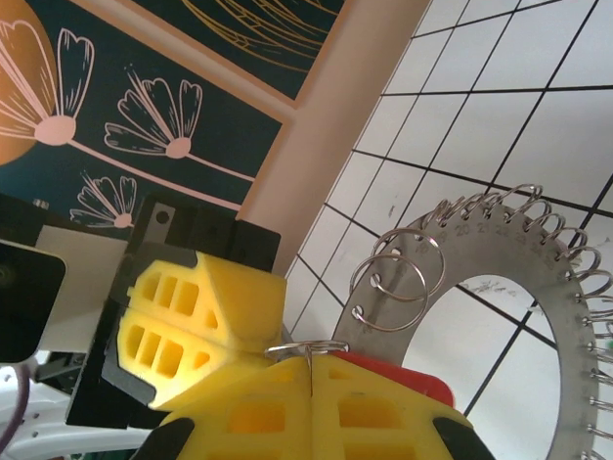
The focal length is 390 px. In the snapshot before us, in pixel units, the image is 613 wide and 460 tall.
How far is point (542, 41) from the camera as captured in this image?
1.276 feet

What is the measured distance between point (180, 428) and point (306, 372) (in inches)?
1.08

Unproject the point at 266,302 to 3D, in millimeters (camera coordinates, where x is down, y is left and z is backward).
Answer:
(23, 13, -121)

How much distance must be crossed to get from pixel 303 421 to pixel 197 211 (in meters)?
0.137

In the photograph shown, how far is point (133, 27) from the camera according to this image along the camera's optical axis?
550 mm

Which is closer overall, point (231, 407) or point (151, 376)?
point (231, 407)

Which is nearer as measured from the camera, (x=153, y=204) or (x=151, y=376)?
(x=151, y=376)

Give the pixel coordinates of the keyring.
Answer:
[500,257]

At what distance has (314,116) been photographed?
0.667 meters

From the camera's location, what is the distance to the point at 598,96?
1.034 feet

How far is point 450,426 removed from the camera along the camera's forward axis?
0.197ft

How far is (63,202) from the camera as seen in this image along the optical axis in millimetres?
579

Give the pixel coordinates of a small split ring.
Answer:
(308, 345)

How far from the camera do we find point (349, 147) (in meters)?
0.658

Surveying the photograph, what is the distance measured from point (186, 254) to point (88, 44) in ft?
1.820

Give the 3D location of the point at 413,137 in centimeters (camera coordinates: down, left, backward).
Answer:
(-12.2, -14.1, -51.4)

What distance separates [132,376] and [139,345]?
0.039 feet

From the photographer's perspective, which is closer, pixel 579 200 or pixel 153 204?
pixel 153 204

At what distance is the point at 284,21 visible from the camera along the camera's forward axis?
61.3 centimetres
